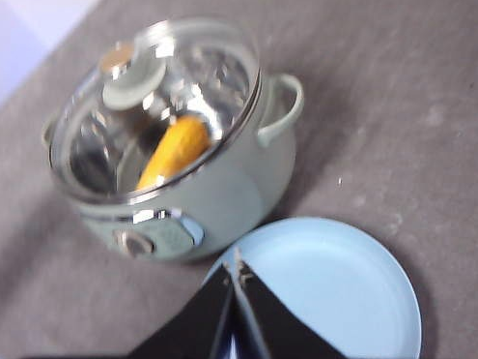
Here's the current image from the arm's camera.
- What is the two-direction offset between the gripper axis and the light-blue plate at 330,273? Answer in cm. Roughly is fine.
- Go 9 centimeters right and 15 centimeters down.
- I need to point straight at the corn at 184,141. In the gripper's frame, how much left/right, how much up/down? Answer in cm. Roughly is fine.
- The gripper should go 5 centimeters left and 5 centimeters down.
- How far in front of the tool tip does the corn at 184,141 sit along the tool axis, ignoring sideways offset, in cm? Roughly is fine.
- About 34 centimeters.
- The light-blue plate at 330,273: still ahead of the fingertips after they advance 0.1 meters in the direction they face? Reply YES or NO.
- YES
